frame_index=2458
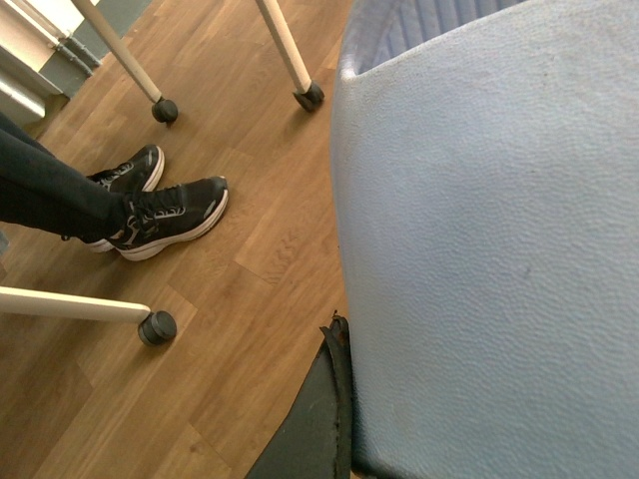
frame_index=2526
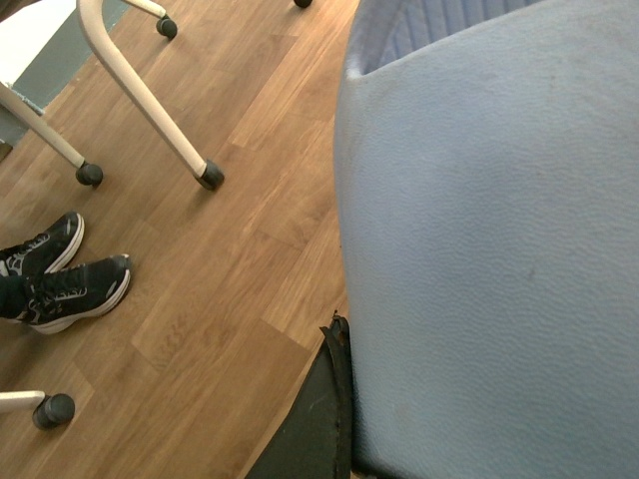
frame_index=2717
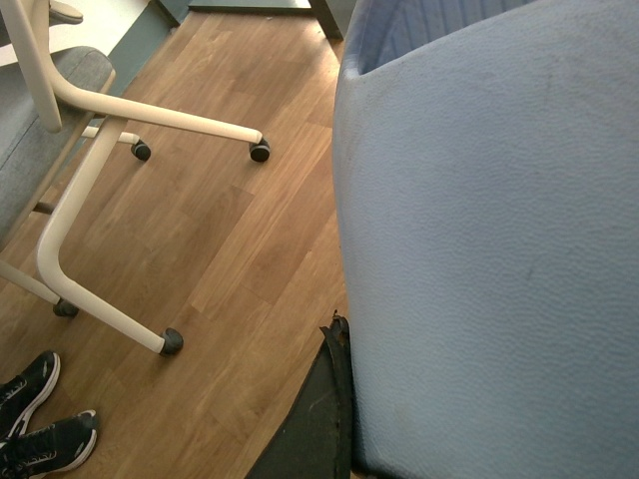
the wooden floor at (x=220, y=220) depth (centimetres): 88.3
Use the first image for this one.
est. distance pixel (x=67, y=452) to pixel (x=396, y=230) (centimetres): 86.6
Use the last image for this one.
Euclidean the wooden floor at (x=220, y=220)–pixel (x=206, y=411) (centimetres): 39.8
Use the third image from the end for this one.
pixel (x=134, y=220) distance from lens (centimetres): 74.3
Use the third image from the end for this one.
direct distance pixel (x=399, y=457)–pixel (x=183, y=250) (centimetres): 77.4
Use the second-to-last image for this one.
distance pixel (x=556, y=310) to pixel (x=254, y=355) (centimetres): 58.2
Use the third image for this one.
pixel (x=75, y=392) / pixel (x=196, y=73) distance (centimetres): 95.7
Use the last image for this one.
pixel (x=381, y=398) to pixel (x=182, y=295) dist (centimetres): 81.6
